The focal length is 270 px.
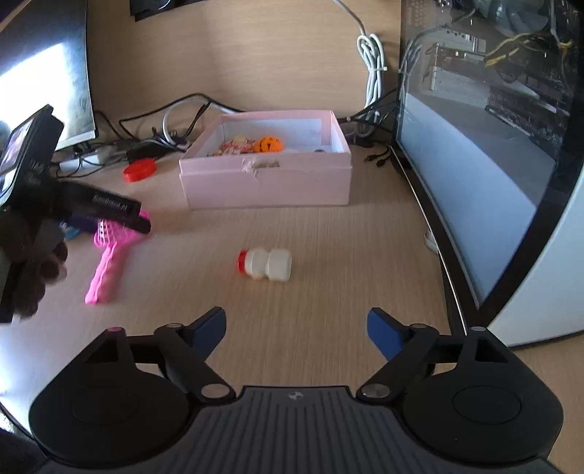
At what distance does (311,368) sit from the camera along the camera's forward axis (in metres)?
0.178

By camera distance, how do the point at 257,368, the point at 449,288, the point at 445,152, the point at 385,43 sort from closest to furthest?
1. the point at 257,368
2. the point at 449,288
3. the point at 445,152
4. the point at 385,43

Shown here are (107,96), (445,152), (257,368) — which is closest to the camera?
(257,368)

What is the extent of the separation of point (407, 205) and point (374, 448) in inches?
12.55

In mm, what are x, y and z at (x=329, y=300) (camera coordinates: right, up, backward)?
(28, -43, -221)

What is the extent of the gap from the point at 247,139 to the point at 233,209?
0.179m

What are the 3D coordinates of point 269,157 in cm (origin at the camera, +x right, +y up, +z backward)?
(-2.8, 9.6, -27.9)

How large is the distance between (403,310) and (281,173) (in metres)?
0.187

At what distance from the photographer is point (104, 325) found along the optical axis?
0.199 metres

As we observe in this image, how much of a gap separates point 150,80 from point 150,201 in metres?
0.305

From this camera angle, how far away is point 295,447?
0.135 feet

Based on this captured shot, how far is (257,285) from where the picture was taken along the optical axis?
235mm

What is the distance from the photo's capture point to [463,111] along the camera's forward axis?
0.189 m

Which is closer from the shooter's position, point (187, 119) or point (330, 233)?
point (330, 233)

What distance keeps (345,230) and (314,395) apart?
241 mm

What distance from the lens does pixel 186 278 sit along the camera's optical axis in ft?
0.794

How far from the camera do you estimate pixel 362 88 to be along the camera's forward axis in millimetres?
417

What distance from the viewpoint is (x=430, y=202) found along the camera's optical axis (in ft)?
0.854

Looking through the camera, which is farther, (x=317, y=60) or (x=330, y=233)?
(x=317, y=60)

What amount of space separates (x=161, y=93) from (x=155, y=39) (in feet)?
0.408

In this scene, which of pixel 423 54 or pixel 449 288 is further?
pixel 423 54

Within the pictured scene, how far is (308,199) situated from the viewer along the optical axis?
311mm

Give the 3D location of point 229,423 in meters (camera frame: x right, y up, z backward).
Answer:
(-0.014, -0.036, -0.047)
